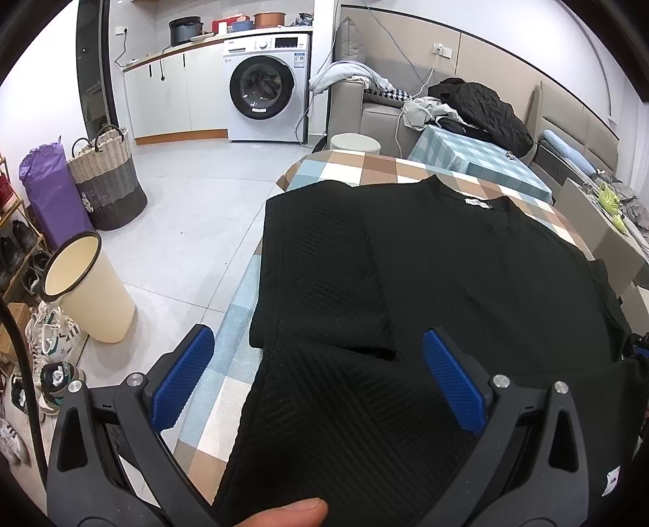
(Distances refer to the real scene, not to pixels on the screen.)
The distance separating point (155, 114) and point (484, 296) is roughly 2.90 meters.
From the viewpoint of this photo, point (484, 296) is 0.24 meters away.
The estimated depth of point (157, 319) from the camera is 0.77 meters.
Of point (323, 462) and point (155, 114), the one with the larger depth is point (155, 114).
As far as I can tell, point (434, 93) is 1.58 meters from the camera.
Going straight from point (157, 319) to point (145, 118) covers 2.40 meters.
